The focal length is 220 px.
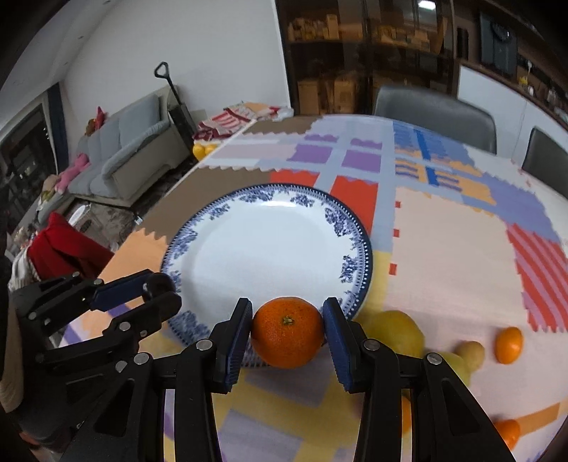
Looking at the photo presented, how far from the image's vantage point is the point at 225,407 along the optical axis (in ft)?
0.428

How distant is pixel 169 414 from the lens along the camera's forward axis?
124 mm

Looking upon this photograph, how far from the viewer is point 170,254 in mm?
224

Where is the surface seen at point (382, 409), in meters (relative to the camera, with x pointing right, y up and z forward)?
(0.027, -0.046, 0.044)

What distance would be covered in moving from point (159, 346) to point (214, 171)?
296 mm

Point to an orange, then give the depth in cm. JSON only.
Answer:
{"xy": [287, 332], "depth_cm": 10.2}

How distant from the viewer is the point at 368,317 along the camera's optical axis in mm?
167

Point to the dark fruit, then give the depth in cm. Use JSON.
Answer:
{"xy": [157, 283], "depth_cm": 14.7}

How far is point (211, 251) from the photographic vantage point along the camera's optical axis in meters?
0.232

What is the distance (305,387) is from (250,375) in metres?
0.043

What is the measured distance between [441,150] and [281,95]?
1306 mm

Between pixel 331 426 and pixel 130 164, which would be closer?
pixel 331 426

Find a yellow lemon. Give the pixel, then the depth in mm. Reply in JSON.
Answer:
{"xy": [398, 332], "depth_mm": 113}

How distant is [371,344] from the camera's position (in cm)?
7.5

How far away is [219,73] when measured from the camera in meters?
1.216

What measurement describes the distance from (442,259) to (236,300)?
21.3 centimetres

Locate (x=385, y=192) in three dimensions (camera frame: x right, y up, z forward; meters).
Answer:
(0.130, 0.069, 0.264)

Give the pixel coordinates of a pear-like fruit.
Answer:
(468, 354)

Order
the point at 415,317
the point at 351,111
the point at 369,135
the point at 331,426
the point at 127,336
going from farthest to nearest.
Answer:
1. the point at 351,111
2. the point at 369,135
3. the point at 415,317
4. the point at 331,426
5. the point at 127,336

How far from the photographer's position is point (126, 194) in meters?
1.359

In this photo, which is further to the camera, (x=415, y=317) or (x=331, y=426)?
(x=415, y=317)
